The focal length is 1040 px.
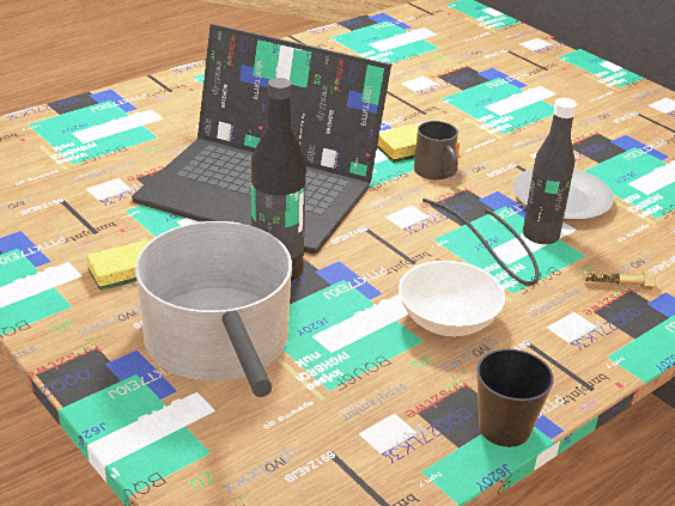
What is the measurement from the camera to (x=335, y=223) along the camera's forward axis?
1618 millimetres

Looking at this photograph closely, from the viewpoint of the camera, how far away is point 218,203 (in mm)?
1648

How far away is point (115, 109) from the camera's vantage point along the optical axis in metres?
1.916

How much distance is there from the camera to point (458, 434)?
1269 millimetres

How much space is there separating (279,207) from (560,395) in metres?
0.453

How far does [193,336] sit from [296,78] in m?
0.595

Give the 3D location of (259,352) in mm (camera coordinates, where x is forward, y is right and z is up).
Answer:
(1331, -101, -127)

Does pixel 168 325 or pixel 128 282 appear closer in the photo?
pixel 168 325

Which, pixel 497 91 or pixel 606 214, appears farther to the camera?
pixel 497 91

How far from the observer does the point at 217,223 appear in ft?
4.665

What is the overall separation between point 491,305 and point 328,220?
0.315 metres

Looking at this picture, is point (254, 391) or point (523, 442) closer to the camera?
point (254, 391)

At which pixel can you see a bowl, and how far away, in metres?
(451, 297), 1.483 metres

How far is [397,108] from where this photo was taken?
77.54 inches

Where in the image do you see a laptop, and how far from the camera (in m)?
[238,120], 1.779 m

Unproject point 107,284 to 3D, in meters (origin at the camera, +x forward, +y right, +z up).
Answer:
(1.471, -0.326, -0.044)

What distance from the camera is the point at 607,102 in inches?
79.92

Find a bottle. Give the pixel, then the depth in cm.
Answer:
(551, 178), 154.8 cm

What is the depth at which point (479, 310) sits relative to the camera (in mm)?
1457

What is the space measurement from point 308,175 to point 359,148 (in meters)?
0.097
